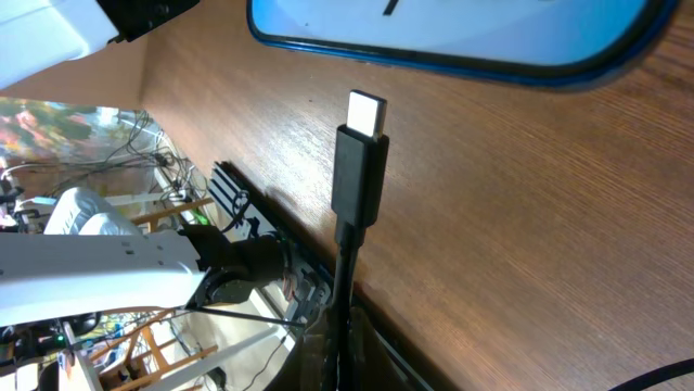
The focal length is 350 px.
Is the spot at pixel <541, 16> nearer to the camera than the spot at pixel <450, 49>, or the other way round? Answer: the spot at pixel <541, 16>
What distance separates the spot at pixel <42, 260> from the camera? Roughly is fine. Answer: 26 cm
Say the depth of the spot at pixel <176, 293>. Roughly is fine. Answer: 35 cm
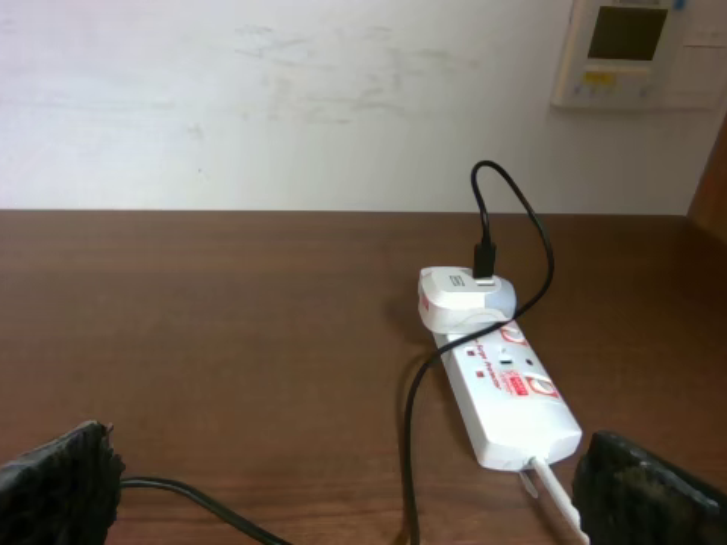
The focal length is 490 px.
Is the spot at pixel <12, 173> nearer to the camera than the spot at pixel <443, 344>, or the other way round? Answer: the spot at pixel <443, 344>
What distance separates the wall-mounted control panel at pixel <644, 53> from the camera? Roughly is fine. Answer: 56 cm
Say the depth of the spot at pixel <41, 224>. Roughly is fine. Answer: 55 cm
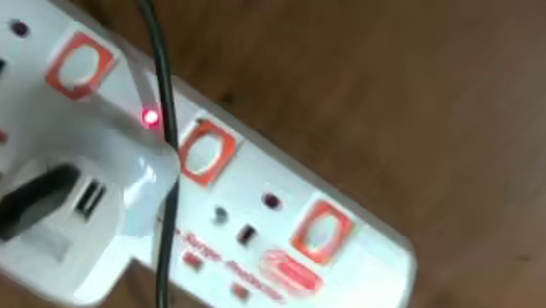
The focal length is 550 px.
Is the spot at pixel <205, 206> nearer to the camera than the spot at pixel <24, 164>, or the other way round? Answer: the spot at pixel <24, 164>
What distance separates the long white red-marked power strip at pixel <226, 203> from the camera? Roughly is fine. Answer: 21 cm
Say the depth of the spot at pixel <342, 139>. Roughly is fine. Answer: 23 cm
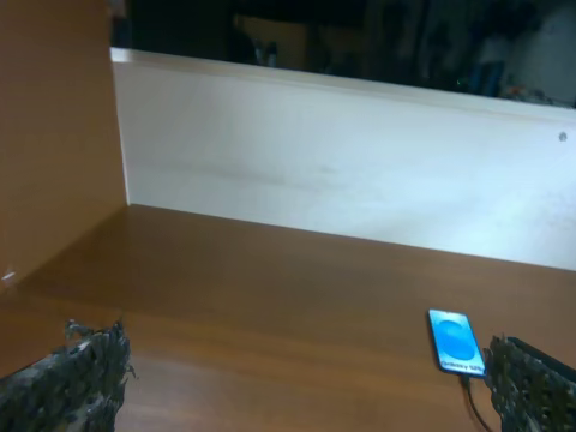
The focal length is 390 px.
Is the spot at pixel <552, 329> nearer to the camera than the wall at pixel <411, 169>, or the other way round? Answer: the spot at pixel <552, 329>
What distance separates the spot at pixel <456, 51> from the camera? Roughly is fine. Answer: 86 cm
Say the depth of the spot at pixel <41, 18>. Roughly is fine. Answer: 72 cm
